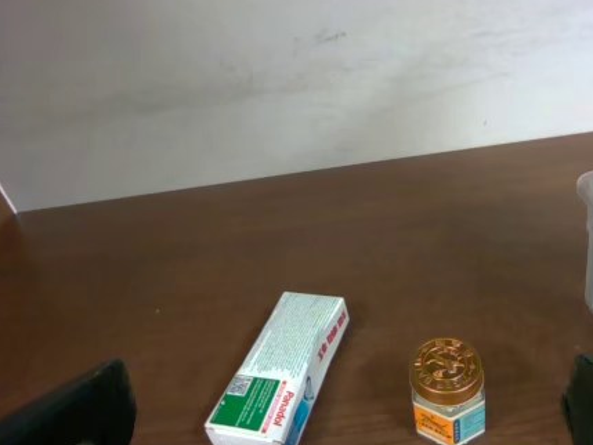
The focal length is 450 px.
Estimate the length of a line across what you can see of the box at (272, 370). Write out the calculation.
Actual span ≈ 5.2 cm
Opposite edges: (244, 359), (318, 390)
Span in pixels = √((318 - 244)² + (390 - 359)²) = 80 px
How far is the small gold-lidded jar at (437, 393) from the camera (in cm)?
23.8
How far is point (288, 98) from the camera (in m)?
0.586
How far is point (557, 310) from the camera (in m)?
0.330
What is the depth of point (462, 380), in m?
0.232
